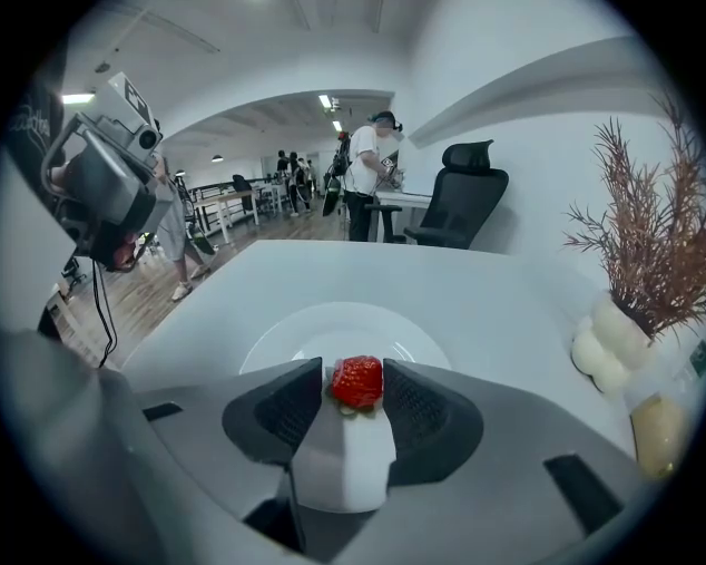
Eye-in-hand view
front-most of the strawberry at (358, 380), the spot at (442, 192)	The strawberry at (358, 380)
the spot at (204, 320) vs the spot at (247, 278) nearer camera	The spot at (204, 320)
the spot at (202, 213) depth (from camera)	247 cm
the spot at (430, 304) z-depth	19 cm
camera depth of the spot at (216, 377)	11 cm
the spot at (239, 273) z-depth	24 cm
the spot at (204, 320) to the strawberry at (358, 380) dist	18 cm
